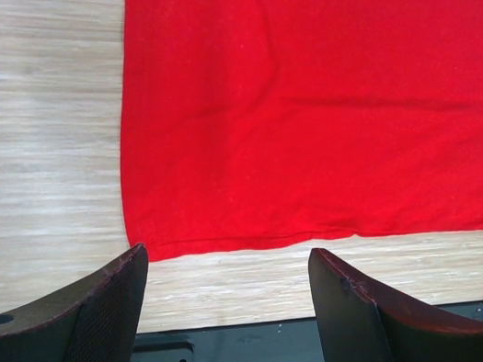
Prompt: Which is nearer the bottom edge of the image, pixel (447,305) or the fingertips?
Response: Pixel (447,305)

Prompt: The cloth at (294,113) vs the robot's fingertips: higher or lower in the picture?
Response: Higher

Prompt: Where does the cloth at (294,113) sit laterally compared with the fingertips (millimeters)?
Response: 50 millimeters right

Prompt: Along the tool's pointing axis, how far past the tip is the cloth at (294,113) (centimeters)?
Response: Roughly 16 centimeters

